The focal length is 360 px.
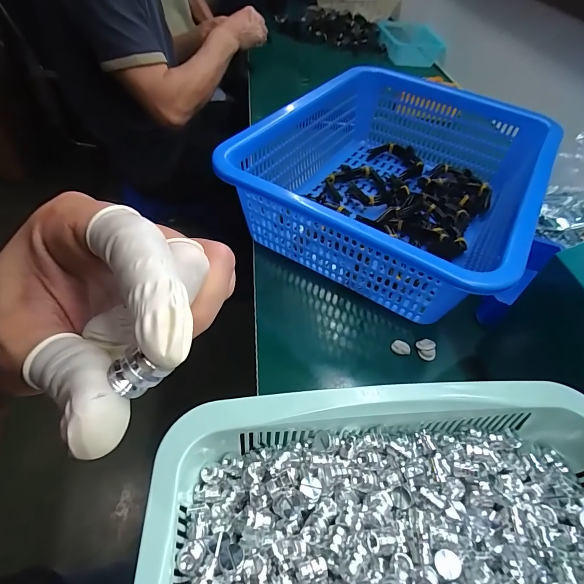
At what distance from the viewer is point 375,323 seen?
471 mm

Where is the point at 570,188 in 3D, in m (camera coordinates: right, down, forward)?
(0.415, -0.155, 0.541)

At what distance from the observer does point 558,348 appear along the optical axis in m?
0.40

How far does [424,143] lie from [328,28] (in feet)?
2.45

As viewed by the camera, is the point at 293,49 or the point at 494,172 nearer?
the point at 494,172

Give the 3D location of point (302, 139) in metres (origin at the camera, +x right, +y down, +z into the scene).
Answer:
(0.017, -0.244, 0.579)

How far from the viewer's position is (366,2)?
1.28 m

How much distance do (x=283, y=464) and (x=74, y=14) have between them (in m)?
0.98

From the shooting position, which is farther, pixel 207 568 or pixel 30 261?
pixel 207 568

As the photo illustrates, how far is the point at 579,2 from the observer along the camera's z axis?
1.31 meters

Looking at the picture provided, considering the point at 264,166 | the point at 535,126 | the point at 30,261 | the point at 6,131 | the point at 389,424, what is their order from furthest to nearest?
1. the point at 6,131
2. the point at 535,126
3. the point at 264,166
4. the point at 389,424
5. the point at 30,261

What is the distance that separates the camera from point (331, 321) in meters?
0.51

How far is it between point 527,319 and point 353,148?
1.518 ft

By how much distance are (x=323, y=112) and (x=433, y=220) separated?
10.01 inches

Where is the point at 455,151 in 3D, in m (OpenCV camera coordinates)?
(0.297, -0.256, 0.660)

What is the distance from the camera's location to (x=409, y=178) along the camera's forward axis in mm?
644

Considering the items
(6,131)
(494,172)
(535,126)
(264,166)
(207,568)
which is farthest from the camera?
(6,131)

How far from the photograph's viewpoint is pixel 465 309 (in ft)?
1.55

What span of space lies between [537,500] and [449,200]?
0.46 meters

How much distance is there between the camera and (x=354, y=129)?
705 millimetres

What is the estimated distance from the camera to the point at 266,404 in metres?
0.25

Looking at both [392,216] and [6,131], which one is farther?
[6,131]

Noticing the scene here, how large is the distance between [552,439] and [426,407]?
110 millimetres
